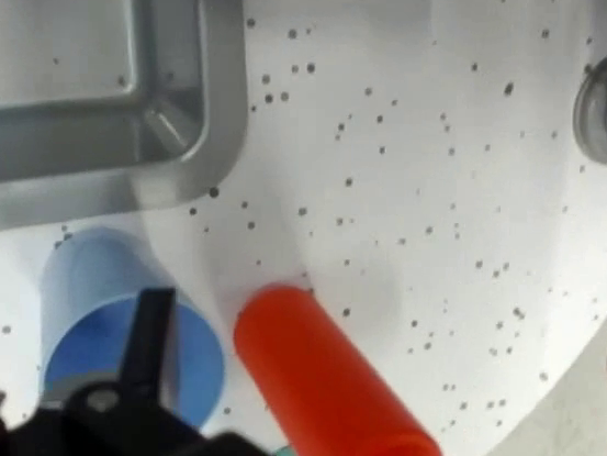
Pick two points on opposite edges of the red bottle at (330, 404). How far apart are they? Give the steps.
Real size ≈ 3.2 cm
Edges: (287, 441), (374, 369)
Apparent size = √((374 − 287)² + (441 − 369)²) = 113 px
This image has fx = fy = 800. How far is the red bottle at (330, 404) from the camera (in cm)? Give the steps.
Depth = focal length × real size ÷ apparent size = 800 × 3.2 ÷ 113 = 22.7 cm
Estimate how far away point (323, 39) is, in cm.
25.6
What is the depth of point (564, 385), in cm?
103.5
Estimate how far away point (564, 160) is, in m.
0.298
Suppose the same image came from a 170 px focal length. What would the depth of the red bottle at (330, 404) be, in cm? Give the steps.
Depth = focal length × real size ÷ apparent size = 170 × 3.2 ÷ 113 = 4.8 cm
